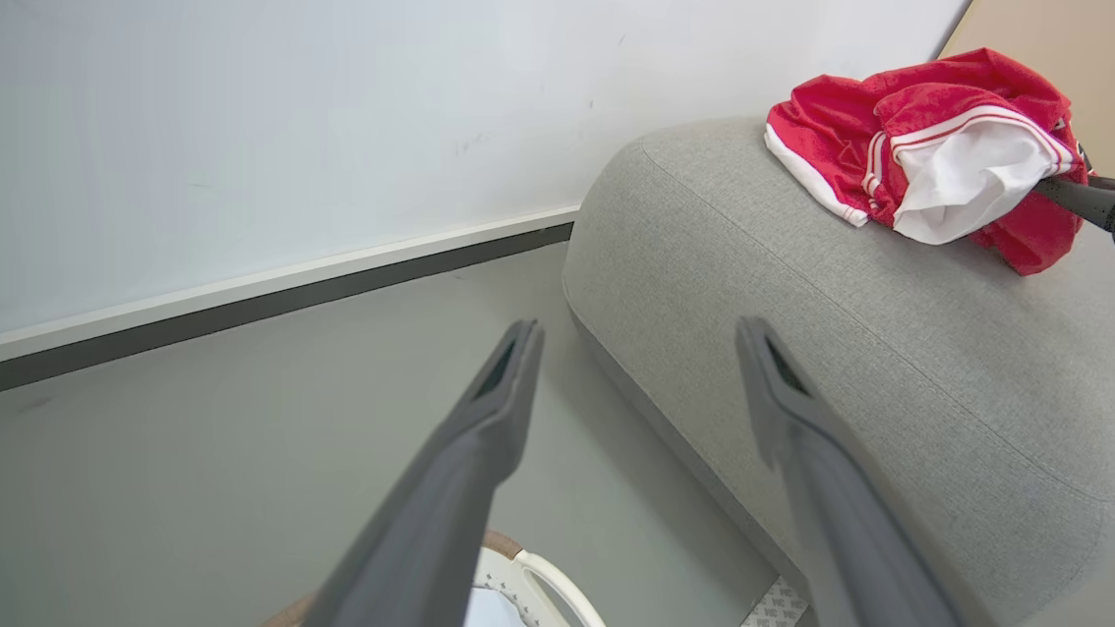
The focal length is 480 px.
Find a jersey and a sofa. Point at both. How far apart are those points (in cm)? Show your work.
Jersey: pixel (923, 116), depth ≈ 41.3 cm
Sofa: pixel (884, 341), depth ≈ 36.3 cm
Offset in the image plane ≈ 20.1 cm
Depth offset = 41.3 - 36.3 = 5.0 cm
Straight-line distance = √(offset in the image plane² + depth offset²) = √(20.1² + 5.0²) = 20.7 cm
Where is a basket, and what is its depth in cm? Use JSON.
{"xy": [530, 573], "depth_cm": 35.4}
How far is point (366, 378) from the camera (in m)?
0.576
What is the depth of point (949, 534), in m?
0.337
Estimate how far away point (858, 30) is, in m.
1.056
